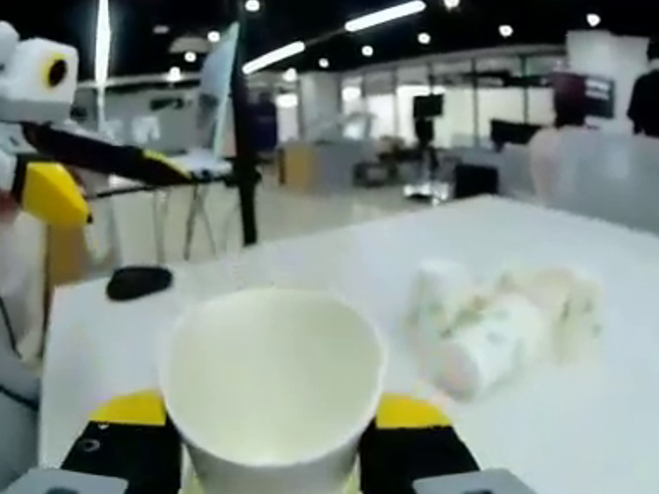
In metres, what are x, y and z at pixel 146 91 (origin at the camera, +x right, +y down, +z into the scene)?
(-3.051, -2.692, 5.255)

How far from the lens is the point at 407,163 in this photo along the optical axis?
18.300 feet

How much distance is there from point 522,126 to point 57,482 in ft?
17.882

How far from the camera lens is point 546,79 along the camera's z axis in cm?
437.3

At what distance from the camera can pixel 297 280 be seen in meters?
0.509

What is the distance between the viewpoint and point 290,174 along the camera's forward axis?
5.688 m

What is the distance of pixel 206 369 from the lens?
84 mm

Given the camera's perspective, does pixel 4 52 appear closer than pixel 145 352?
Yes

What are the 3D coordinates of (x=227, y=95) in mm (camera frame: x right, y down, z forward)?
(-158, -245, 531)

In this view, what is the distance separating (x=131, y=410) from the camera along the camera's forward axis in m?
0.081

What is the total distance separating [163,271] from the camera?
1.589ft

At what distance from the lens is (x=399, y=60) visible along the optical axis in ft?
17.131

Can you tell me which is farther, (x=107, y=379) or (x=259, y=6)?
(x=259, y=6)

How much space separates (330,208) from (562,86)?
10.357ft

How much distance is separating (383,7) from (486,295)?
4.949 m

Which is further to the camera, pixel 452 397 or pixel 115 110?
pixel 115 110

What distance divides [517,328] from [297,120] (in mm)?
5852

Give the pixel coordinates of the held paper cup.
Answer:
[270,409]
